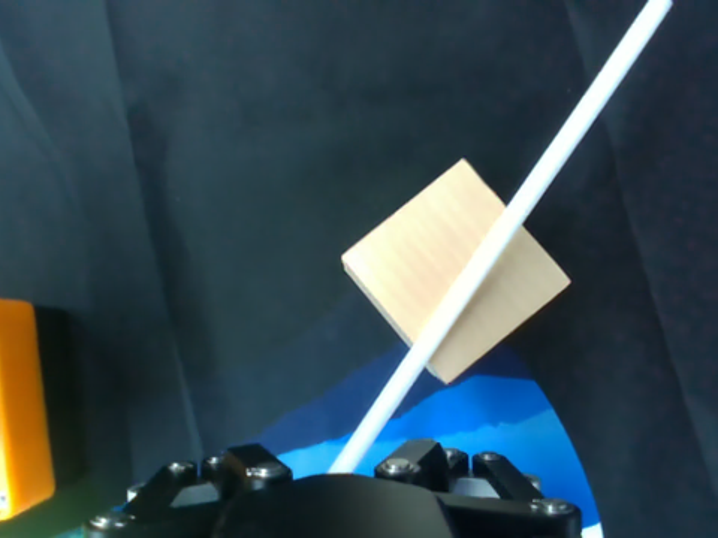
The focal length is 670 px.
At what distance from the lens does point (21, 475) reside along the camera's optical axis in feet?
0.783

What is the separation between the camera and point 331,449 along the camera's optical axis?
29.4cm

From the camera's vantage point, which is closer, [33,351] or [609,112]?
[33,351]

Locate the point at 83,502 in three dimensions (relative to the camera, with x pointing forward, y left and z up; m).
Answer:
(0.291, 0.119, -0.101)

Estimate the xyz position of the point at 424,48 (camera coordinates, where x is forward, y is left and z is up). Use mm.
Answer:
(312, -30, 102)

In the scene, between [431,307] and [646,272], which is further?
[646,272]

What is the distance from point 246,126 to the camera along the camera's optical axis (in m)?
0.308

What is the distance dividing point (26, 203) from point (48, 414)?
0.095 meters

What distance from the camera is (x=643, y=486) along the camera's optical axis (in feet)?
0.961

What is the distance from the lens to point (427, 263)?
0.803 feet

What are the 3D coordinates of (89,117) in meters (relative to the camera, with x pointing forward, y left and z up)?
(0.307, 0.123, 0.069)

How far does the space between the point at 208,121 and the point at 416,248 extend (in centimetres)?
12.5

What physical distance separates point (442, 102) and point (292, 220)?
8.7cm

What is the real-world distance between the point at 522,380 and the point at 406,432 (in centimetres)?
5.6

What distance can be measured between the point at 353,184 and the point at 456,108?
59 millimetres

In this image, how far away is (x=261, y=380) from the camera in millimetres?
296

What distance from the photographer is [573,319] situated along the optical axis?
300mm

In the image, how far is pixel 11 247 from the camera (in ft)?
0.988

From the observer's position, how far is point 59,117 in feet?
1.008

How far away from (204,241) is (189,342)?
46 mm
